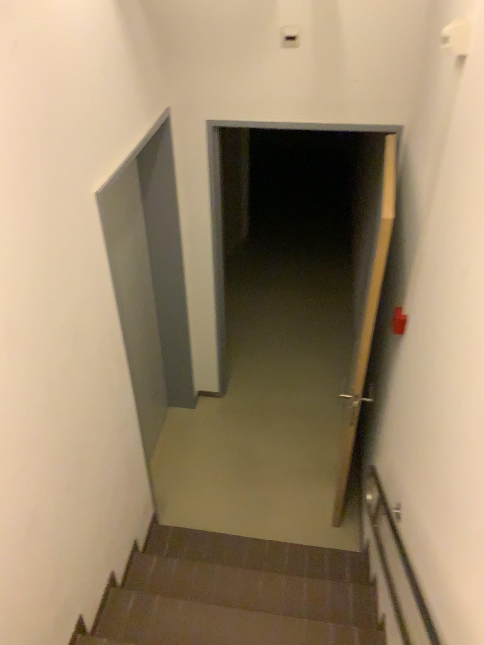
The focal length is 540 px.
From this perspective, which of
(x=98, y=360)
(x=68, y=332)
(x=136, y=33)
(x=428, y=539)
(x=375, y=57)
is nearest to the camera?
(x=428, y=539)

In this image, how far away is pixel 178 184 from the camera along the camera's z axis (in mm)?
3008

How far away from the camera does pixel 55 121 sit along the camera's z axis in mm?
1562

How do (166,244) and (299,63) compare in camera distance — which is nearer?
(299,63)

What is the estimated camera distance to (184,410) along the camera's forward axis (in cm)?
388

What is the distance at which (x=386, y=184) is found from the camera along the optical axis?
7.39ft

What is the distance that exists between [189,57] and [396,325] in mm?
1627

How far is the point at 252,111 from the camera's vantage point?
8.91 ft

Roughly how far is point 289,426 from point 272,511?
2.29 feet

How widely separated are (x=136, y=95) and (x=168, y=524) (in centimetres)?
232

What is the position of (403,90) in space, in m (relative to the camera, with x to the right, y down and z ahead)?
(0.78, -1.08, 2.58)

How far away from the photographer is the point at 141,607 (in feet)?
7.61

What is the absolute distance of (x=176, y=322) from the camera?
11.4ft

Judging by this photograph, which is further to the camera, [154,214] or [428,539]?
[154,214]

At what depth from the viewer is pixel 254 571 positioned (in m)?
2.63

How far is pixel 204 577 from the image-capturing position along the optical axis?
2561 mm

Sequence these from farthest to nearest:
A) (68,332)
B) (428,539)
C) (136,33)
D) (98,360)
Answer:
(136,33) > (98,360) > (68,332) > (428,539)

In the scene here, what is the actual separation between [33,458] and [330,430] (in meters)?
2.53

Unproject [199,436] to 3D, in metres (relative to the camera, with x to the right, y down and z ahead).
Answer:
(-0.29, 0.83, 3.73)

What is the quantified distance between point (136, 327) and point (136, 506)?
0.95 meters

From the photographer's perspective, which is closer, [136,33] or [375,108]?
[136,33]

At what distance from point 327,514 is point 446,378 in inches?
75.9

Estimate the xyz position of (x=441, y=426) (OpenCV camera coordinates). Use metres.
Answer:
(0.59, 0.32, 1.58)
